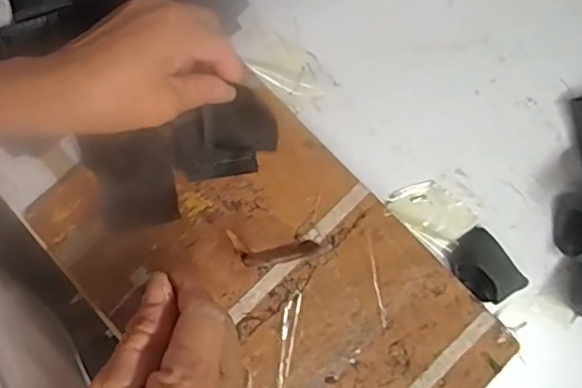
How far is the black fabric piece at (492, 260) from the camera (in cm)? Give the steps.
Edge pixels: (459, 237), (507, 298)
Real size ≈ 4.9 cm
Apparent size = √((507 − 459)² + (298 − 237)²) = 78 px
Focal length ≈ 570 px
Depth = focal length × real size / apparent size = 570 × 4.9 / 78 = 35.8 cm
